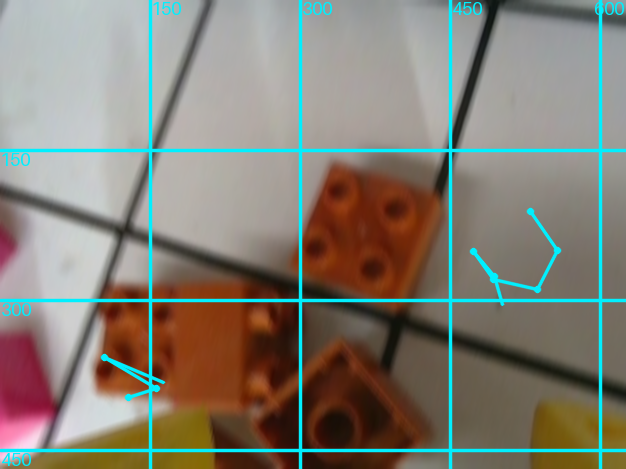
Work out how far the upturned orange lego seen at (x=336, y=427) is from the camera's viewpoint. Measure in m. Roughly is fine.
0.14 meters
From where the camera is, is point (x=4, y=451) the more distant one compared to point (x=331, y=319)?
yes
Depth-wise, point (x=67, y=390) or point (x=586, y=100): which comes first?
point (x=586, y=100)
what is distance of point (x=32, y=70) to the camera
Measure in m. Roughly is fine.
0.22 meters
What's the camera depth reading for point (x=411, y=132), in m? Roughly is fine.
0.16 meters
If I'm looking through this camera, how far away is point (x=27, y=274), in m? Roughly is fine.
0.20 meters
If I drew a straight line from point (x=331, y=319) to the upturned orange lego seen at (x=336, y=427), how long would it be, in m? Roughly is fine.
0.03 meters
